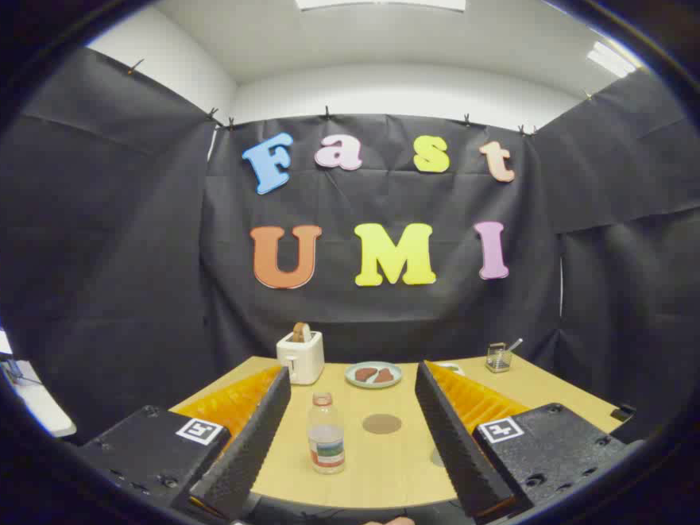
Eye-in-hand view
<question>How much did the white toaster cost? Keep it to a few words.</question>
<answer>Can't tell from the photo</answer>
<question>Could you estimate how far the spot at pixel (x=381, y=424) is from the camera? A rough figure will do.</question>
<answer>~485 mm</answer>
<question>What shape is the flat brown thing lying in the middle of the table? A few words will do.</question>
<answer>Round, like a disc</answer>
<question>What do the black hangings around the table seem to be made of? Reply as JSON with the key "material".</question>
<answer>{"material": "fabric"}</answer>
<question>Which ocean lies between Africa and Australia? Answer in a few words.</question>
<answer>The Indian Ocean</answer>
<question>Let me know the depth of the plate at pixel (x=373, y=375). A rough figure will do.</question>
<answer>~748 mm</answer>
